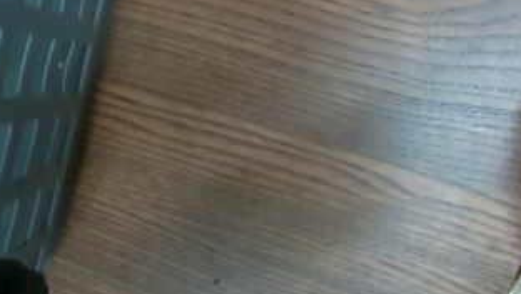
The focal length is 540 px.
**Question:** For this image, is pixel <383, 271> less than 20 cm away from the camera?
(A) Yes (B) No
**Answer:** (B) No

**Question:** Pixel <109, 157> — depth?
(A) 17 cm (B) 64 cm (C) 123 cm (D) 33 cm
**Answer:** (D) 33 cm

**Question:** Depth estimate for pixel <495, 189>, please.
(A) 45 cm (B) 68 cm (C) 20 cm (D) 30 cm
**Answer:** (D) 30 cm

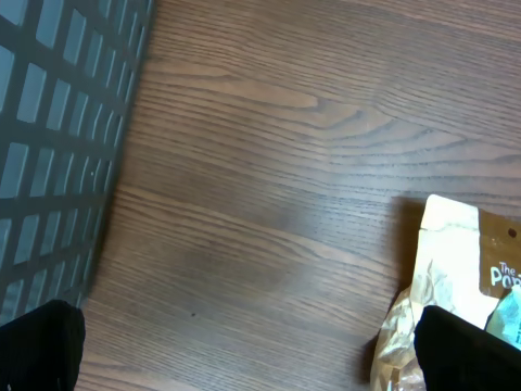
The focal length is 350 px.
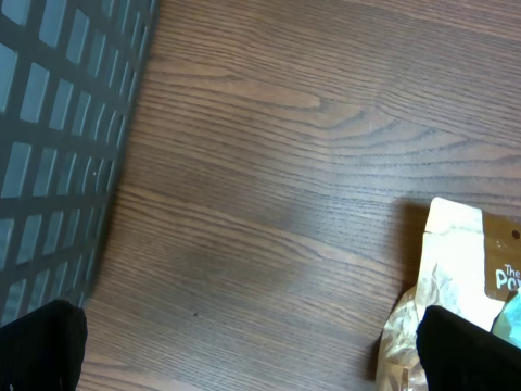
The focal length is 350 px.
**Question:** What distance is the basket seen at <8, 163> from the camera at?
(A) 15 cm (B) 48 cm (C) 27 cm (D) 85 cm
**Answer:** (A) 15 cm

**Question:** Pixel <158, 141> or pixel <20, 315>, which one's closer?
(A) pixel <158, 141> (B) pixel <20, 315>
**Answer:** (B) pixel <20, 315>

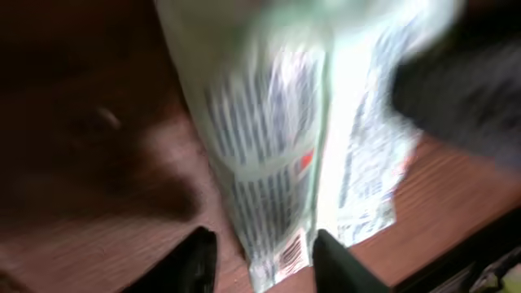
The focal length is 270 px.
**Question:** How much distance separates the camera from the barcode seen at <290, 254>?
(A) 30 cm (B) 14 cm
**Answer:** (B) 14 cm

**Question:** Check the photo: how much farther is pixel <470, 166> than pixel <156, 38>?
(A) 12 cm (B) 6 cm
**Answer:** (A) 12 cm

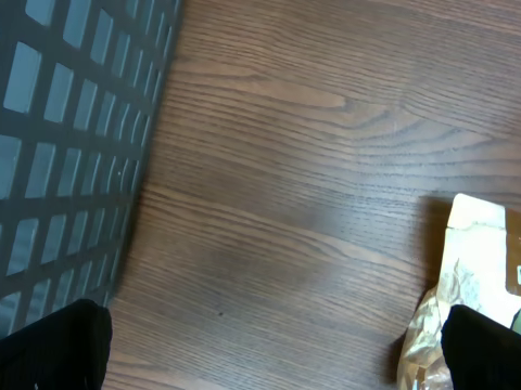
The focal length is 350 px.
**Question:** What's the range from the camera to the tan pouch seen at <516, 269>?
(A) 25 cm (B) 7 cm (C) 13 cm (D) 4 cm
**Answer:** (A) 25 cm

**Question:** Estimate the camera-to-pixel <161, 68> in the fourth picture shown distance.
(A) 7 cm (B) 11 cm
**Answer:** (A) 7 cm

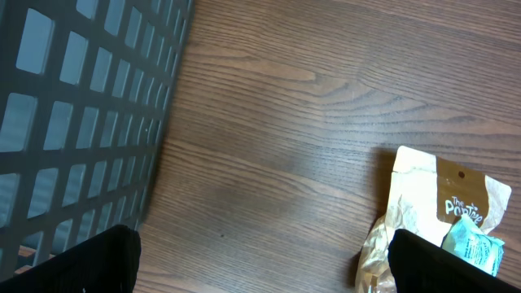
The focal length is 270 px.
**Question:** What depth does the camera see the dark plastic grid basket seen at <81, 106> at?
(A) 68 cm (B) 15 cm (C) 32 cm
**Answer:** (B) 15 cm

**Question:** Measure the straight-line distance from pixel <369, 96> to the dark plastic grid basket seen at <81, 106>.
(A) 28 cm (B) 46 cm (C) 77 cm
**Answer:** (A) 28 cm

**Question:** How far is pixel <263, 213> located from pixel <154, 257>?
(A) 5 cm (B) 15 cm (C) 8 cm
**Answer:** (B) 15 cm

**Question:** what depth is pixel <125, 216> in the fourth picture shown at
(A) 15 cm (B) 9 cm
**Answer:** (B) 9 cm

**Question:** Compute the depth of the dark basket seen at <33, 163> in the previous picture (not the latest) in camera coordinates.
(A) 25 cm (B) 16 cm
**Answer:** (B) 16 cm

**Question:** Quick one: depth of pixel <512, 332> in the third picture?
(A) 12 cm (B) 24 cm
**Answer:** (B) 24 cm

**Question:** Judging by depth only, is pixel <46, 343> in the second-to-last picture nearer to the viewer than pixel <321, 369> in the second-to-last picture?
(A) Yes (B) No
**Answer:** (A) Yes

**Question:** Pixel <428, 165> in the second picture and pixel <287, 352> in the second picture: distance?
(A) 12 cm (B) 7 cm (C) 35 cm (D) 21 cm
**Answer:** (D) 21 cm

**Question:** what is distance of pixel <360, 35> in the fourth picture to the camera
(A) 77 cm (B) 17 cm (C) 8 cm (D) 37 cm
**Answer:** (C) 8 cm

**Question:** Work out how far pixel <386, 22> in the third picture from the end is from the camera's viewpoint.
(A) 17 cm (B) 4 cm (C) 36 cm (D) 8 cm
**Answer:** (D) 8 cm

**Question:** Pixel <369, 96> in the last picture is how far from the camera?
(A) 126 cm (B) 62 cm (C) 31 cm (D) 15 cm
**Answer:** (C) 31 cm

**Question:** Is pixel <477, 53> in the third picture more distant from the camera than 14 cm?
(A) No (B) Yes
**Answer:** (B) Yes

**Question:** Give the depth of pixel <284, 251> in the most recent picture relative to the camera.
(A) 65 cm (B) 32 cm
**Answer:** (B) 32 cm

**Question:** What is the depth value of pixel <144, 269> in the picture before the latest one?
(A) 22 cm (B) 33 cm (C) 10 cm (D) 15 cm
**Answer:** (B) 33 cm

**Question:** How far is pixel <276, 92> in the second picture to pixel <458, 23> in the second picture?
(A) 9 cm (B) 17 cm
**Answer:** (B) 17 cm

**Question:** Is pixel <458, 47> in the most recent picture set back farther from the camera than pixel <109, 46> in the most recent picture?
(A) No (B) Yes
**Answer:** (B) Yes

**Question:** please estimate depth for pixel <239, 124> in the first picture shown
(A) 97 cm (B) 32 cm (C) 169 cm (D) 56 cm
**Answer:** (B) 32 cm

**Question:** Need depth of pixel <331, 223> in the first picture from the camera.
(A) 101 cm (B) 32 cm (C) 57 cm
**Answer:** (B) 32 cm

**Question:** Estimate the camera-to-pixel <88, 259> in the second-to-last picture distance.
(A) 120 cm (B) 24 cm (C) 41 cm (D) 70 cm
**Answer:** (B) 24 cm

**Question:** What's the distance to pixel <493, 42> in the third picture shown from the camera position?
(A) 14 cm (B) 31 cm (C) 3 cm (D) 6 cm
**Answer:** (B) 31 cm

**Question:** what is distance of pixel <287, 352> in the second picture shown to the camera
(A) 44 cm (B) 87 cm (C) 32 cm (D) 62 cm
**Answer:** (C) 32 cm

